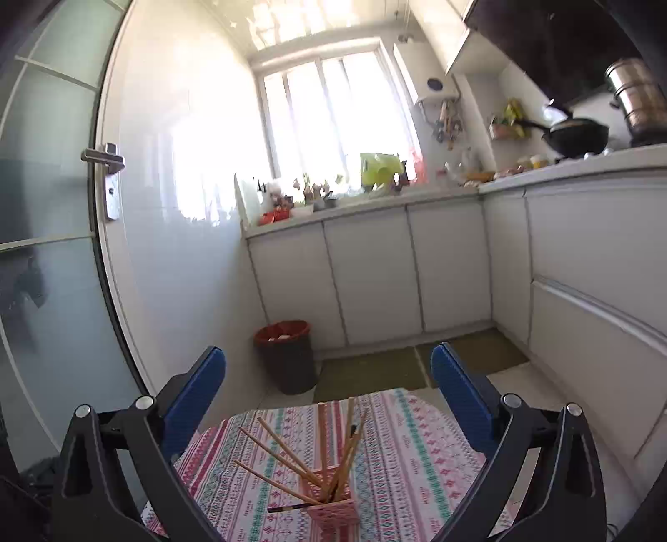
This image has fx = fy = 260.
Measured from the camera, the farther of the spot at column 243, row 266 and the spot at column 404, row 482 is the spot at column 243, row 266.
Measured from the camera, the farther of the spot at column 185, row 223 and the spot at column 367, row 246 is the spot at column 367, row 246.
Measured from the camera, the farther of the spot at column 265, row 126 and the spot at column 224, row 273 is the spot at column 265, row 126.
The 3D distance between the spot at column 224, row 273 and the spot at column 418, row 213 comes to 35.9 inches.
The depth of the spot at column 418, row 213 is 44.7 inches.
